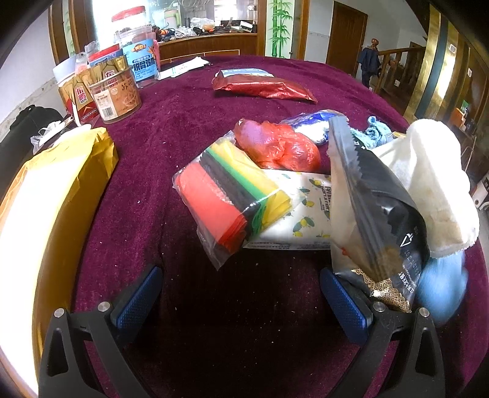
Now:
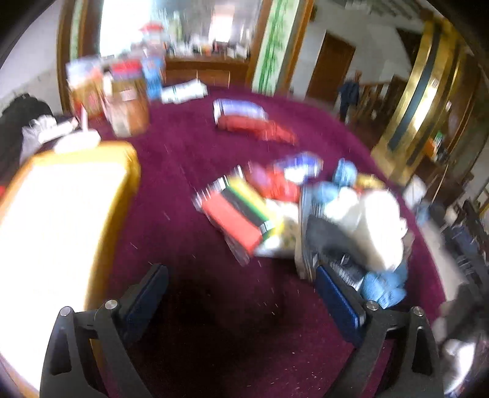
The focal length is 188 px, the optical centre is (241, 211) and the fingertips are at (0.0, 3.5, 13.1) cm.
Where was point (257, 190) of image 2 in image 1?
[252, 153]
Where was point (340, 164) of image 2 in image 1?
[370, 122]
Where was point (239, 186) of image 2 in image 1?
[222, 149]
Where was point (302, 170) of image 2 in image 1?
[321, 123]
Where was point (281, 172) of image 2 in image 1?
[288, 125]
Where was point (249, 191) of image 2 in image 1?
[237, 156]
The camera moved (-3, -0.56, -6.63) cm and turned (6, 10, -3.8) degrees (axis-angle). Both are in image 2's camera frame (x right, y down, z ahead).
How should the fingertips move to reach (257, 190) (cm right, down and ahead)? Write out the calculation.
Match in image 1: (252, 153)
Lens distortion: small
Corrected for the turn = (252, 153) rotated by (-6, -10, 3.8) degrees = (222, 174)
Parallax in x = 222 - 257 = -35 px
Pixels from centre = 222 - 241 = -19 px
Depth = (focal length · move right - pixels from centre · move ahead) / parallax = (188 · (-3) - (-19) · (-6.63)) / (-35) = (-564 - 125.97) / (-35) = -689.97 / (-35) = 19.7 cm
Right of the camera = (x - centre x) · depth / focal length = (257 - 241) · 19.7 / 188 = 1.7 cm
Down from the camera = (y - centre y) · depth / focal length = (190 - 211) · 19.7 / 188 = -2.2 cm
Offset = (right, down, depth) - fingertips = (1.7, -2.2, 19.7) - (0.0, 3.5, 13.1) = (1.7, -5.7, 6.6) cm
Between the fingers? no
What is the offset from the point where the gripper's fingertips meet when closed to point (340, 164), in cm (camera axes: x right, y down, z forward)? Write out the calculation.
Match in image 1: (370, 122)
Lens distortion: too large to triangulate
Depth by eye ≈ 27.1 cm
Right of the camera ≈ 16.1 cm
Down from the camera ≈ -7.6 cm
Offset = (right, down, depth) - fingertips = (16.1, -7.6, 27.1) - (0.0, 3.5, 13.1) = (16.1, -11.1, 14.0) cm
Between the fingers? no
